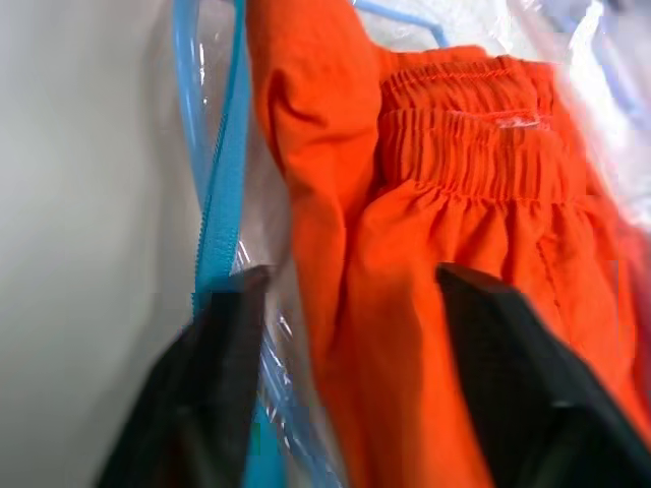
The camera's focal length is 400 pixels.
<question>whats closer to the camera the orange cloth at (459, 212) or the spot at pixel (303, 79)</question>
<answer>the spot at pixel (303, 79)</answer>
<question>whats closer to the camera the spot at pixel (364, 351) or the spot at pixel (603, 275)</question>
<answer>the spot at pixel (364, 351)</answer>
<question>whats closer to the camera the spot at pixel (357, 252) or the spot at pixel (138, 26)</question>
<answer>the spot at pixel (357, 252)</answer>
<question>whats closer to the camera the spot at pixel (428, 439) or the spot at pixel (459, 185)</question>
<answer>the spot at pixel (428, 439)</answer>
